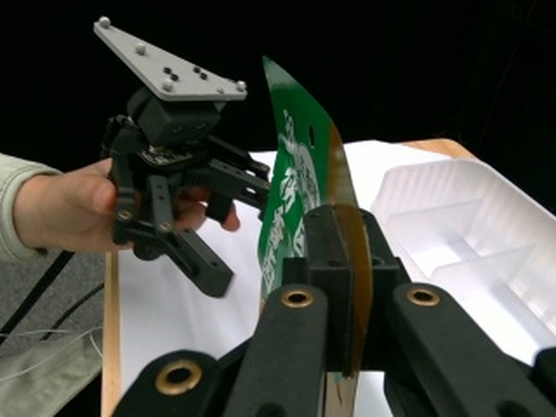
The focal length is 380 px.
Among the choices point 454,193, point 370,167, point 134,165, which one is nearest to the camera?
point 134,165

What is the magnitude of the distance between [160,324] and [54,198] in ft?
0.448

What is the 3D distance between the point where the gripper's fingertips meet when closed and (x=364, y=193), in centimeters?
41.0

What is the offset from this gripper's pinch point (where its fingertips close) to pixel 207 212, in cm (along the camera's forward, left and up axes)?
(17.7, 6.9, 0.3)

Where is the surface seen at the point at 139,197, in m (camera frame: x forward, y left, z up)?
(0.235, 0.083, 0.007)

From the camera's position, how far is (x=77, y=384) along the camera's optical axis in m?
0.342

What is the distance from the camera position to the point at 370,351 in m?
0.079

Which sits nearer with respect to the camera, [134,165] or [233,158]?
[134,165]

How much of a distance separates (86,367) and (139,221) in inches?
8.67

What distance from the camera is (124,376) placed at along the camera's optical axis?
0.984 ft

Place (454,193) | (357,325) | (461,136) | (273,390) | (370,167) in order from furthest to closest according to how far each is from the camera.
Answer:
(461,136) → (370,167) → (454,193) → (357,325) → (273,390)

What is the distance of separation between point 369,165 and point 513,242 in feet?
0.768

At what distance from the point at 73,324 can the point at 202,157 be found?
3.851ft

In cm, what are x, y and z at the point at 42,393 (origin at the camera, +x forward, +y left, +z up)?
(34.1, 20.4, -16.1)

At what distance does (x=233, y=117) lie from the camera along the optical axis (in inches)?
50.99

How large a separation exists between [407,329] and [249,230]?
1.244 ft

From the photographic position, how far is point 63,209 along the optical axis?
10.59 inches

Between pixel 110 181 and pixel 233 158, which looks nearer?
pixel 110 181

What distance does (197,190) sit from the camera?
28.6 centimetres

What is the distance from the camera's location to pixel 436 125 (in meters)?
1.571

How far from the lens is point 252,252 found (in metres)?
0.411

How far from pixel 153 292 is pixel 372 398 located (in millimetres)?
215

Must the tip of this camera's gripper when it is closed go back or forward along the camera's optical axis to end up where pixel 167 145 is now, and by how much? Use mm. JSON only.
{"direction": "forward", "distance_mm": 148}

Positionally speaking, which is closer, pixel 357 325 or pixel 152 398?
pixel 152 398

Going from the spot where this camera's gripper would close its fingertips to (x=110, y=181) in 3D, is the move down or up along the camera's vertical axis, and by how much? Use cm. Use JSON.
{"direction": "up", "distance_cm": 2.4}

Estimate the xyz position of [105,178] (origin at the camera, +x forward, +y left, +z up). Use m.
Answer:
(0.251, 0.111, 0.020)

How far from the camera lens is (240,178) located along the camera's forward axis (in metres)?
0.268
